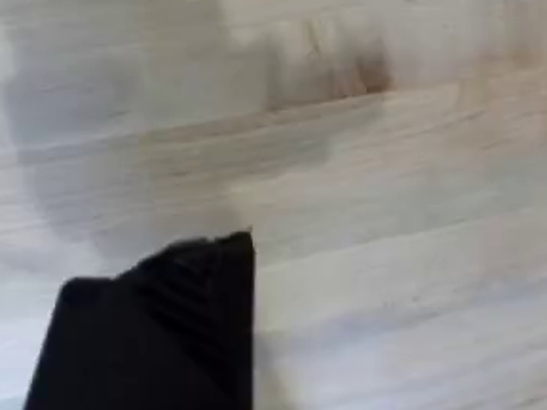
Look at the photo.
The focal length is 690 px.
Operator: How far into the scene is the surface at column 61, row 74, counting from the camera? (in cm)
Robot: approximately 33.2 centimetres
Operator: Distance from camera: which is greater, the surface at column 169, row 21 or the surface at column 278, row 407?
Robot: the surface at column 278, row 407
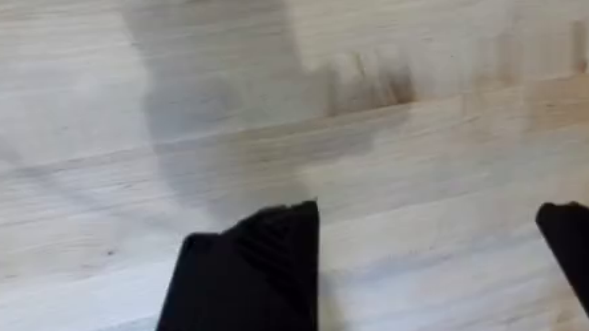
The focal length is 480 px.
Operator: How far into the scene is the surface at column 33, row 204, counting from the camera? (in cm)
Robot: approximately 34.2 centimetres
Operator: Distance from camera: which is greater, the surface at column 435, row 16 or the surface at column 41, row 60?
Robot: the surface at column 435, row 16
